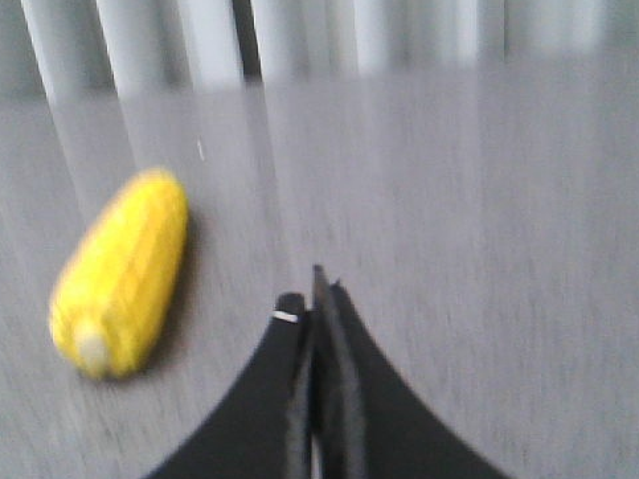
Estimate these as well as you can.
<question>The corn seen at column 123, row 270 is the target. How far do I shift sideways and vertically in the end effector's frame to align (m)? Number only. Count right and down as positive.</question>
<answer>(-0.092, 0.090)</answer>
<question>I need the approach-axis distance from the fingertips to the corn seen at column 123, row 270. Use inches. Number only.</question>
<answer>7.1</answer>
